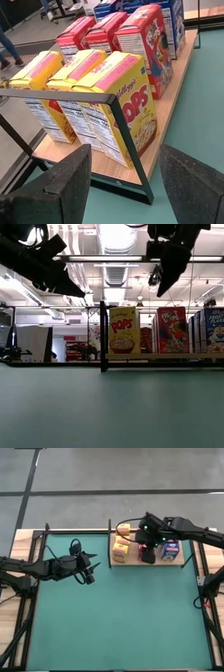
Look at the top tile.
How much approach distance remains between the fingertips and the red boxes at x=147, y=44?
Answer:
20.1 cm
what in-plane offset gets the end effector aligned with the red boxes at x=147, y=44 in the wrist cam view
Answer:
4.3 cm to the right; 5.2 cm up
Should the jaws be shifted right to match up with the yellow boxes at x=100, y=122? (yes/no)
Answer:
no
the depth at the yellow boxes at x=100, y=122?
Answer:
21.7 cm
